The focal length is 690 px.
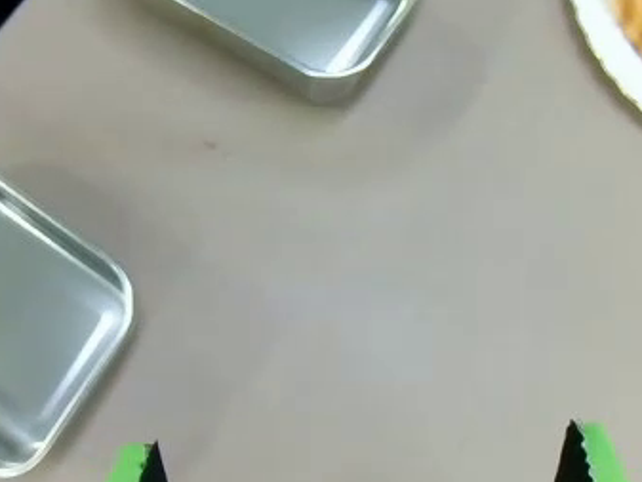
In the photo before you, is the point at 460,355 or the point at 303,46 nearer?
the point at 460,355

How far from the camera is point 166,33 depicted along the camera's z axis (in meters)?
0.419

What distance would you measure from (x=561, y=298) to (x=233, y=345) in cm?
19.6

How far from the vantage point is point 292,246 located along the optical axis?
1.297 feet

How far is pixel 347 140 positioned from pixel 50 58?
7.77 inches

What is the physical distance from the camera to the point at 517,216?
1.340ft

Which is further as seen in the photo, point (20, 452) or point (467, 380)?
point (467, 380)

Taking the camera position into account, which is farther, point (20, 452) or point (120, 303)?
point (120, 303)

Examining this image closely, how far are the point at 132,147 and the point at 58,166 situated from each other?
4.7 cm

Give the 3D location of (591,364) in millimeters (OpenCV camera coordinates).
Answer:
(164, 74, 391)

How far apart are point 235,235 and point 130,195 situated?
0.067 m

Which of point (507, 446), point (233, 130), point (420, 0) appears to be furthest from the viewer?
point (420, 0)

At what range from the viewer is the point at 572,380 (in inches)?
15.30

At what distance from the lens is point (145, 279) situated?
38.6 cm

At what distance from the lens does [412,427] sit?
37.7cm

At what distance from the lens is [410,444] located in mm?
375

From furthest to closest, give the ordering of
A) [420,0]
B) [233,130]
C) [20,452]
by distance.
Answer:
[420,0] > [233,130] > [20,452]

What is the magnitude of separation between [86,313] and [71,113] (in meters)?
0.125

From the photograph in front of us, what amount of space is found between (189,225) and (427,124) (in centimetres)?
15.6

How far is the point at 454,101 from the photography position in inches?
16.64

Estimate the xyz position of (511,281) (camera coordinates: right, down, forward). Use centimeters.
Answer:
(11.3, 2.3, 39.9)

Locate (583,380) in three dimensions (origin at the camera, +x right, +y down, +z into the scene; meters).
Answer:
(0.158, 0.082, 0.389)

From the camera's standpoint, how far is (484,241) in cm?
40.4
